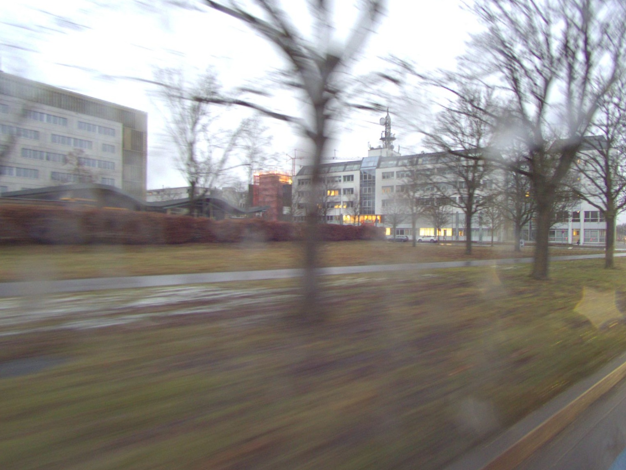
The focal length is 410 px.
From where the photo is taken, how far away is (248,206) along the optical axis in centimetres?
3985

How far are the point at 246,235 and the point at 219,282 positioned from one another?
80.2 feet

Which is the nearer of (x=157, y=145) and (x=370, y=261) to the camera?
(x=157, y=145)

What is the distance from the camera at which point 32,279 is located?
1072cm

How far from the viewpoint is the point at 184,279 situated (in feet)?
37.4

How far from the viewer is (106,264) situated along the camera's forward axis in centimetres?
1576

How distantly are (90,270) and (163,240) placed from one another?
15416 millimetres

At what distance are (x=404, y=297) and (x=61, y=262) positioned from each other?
13656mm

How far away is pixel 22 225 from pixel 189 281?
15.3 meters

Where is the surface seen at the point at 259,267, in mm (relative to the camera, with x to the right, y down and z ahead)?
(-1972, 1142, 15102)

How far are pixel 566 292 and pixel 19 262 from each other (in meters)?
18.1

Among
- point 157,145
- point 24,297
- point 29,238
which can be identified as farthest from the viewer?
point 29,238

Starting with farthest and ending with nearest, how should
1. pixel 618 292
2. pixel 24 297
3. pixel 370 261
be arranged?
pixel 370 261
pixel 618 292
pixel 24 297

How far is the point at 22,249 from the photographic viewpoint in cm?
2045

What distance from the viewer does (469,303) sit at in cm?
836

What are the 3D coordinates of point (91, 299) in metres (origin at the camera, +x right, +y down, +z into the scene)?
(-4.29, 1.20, 8.02)

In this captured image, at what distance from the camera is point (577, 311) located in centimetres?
732

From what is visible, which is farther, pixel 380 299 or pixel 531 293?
pixel 531 293

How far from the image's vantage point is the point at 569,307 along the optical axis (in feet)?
25.6

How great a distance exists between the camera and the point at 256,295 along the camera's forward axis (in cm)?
885

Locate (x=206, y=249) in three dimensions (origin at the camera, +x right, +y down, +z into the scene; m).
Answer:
(-6.55, 0.89, 25.30)

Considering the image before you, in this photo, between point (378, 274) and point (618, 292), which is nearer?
point (618, 292)

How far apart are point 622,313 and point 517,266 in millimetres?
11592
